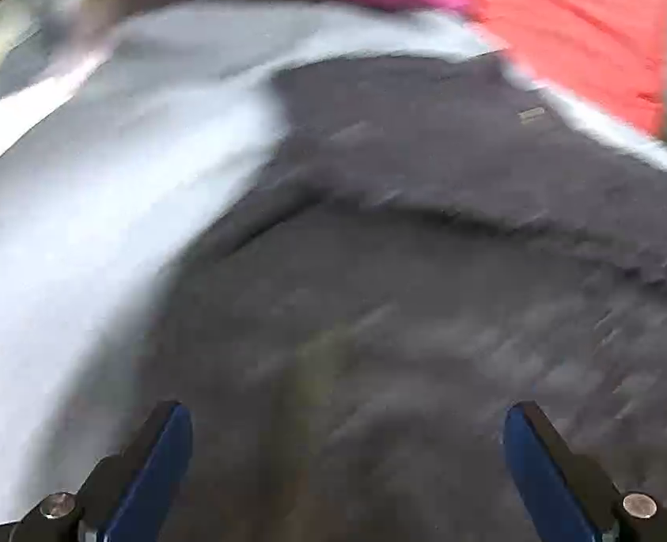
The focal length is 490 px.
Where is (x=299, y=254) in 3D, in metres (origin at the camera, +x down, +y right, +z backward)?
(-0.009, -0.019, -0.265)

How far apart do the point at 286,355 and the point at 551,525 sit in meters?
0.16

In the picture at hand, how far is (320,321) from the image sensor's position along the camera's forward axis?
237 mm

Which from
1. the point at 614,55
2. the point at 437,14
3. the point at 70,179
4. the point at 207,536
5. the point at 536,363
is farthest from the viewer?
the point at 614,55

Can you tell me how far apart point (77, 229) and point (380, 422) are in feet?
0.68

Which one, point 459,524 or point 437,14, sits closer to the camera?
point 459,524

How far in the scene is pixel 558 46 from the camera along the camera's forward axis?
0.73m

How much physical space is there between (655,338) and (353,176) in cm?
23.3

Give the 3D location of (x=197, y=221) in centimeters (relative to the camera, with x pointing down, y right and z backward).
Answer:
(-3.0, -8.2, -28.3)

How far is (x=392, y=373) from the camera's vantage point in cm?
22.3

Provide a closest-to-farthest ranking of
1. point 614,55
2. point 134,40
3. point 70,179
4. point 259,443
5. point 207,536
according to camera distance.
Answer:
point 207,536 → point 259,443 → point 70,179 → point 134,40 → point 614,55

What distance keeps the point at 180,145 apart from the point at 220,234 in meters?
0.13

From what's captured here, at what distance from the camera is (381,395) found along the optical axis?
21.4 centimetres

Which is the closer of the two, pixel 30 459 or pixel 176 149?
pixel 30 459

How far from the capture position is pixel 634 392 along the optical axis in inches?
9.64

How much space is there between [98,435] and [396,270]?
175mm

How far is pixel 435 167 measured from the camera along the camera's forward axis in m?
0.32

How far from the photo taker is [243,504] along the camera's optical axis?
16.9cm

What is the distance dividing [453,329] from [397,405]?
0.06 metres

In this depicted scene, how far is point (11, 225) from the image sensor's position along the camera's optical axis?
0.831ft

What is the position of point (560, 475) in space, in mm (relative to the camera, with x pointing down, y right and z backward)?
(38, 43, -78)

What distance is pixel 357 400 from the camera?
210 mm

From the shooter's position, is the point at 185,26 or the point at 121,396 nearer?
the point at 121,396
